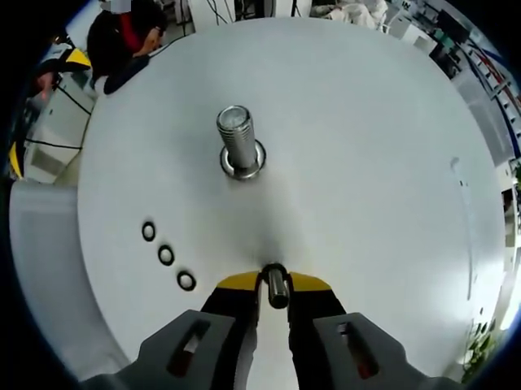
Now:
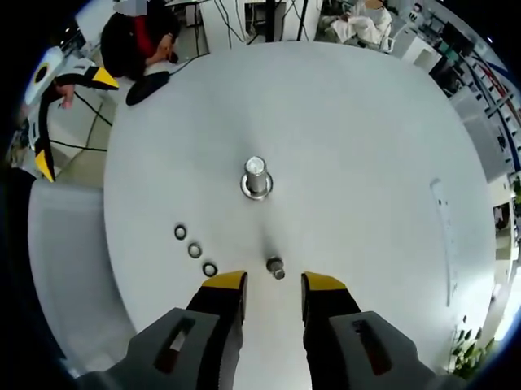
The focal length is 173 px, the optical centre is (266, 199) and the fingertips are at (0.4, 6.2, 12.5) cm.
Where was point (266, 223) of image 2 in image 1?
[257, 209]
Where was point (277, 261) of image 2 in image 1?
[270, 258]
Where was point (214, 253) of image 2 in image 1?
[190, 258]
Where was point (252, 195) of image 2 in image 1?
[238, 173]
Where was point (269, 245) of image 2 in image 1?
[259, 239]
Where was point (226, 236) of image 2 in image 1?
[205, 234]
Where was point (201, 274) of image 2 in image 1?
[176, 286]
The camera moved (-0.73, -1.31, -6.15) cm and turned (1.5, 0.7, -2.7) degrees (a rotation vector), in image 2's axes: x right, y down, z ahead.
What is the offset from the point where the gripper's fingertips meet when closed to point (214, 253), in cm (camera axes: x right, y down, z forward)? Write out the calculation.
In image 1: (190, 258)
Lens distortion: too large to triangulate
Depth ≈ 19.2 cm
Right of the camera ≈ -6.2 cm
Down from the camera ≈ 6.4 cm
From the fingertips = (right, down, depth) − fingertips = (-6.2, 6.4, 19.2) − (0.4, 6.2, 12.5) = (-6.6, 0.2, 6.7) cm
If I closed now, would that point be between the fingertips? no
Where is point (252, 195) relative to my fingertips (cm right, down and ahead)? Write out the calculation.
In image 1: (238, 173)
Lens distortion: small
Without the rotation = (238, 173) rotated by (-1.5, -0.7, 2.7) degrees = (237, 176)
Shift in y = 176 − 195 = -19 px
Pixels from centre = 176 − 199 = -23 px
Depth = (focal length × move down − pixels from centre × move ahead) ÷ shift = (173 × (-1.31) − (-23) × (-6.15)) ÷ (-19) = (-226.63 − 141.45) ÷ (-19) = -368.08 ÷ (-19) = 19.4 cm
Right of the camera = (x − centre x) × depth ÷ focal length = (252 − 266) × 19.4 ÷ 173 = -1.6 cm
Down from the camera = (y − centre y) × depth ÷ focal length = (195 − 199) × 19.4 ÷ 173 = -0.4 cm
From the fingertips = (right, down, depth) − fingertips = (-1.6, -0.4, 19.4) − (0.4, 6.2, 12.5) = (-2.0, -6.6, 6.9) cm
If I closed now, would that point be between the fingertips? no
